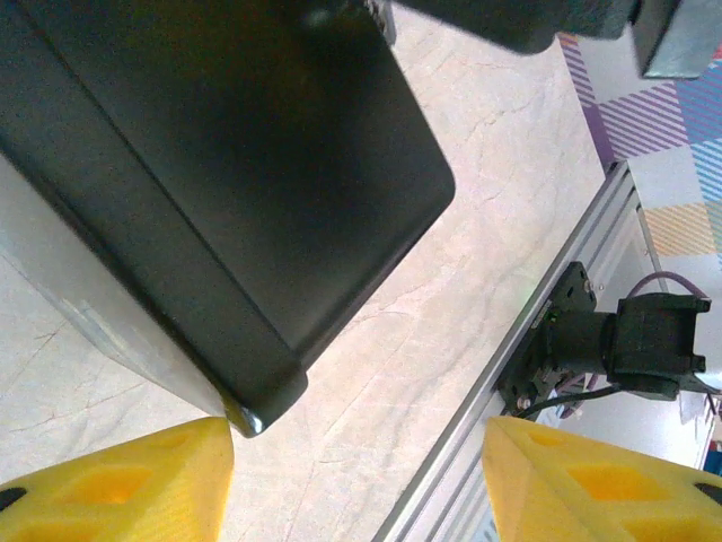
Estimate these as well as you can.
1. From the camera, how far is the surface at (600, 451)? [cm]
7.2 cm
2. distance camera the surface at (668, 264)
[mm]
681 mm
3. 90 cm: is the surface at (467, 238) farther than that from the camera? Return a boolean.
false
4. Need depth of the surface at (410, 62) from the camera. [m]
0.362 m
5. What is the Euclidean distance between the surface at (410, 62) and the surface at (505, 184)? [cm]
15.7 cm
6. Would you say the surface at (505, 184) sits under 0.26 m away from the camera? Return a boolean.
false
